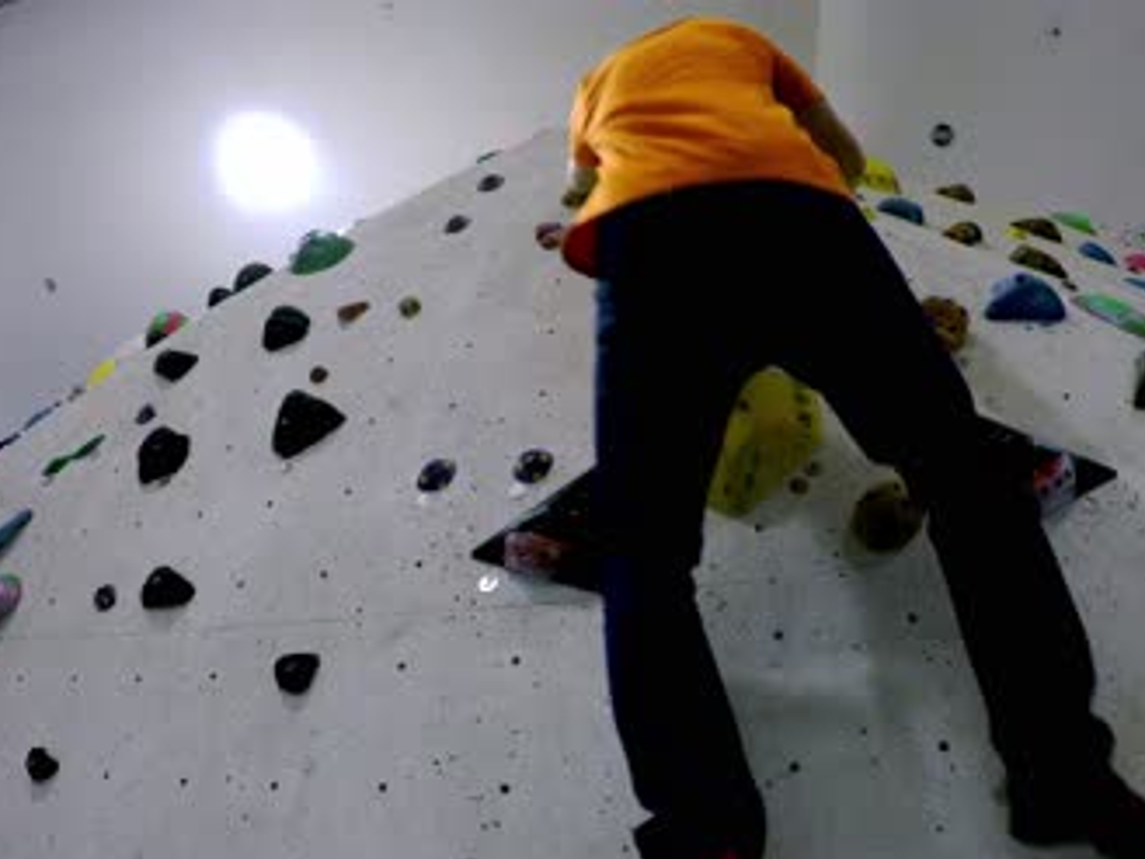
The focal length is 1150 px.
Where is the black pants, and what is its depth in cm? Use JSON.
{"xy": [903, 419], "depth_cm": 160.3}
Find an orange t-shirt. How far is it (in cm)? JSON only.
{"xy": [690, 119], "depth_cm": 165.9}
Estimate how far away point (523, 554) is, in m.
1.98
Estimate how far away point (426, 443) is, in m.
2.23
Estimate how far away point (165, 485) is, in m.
2.43
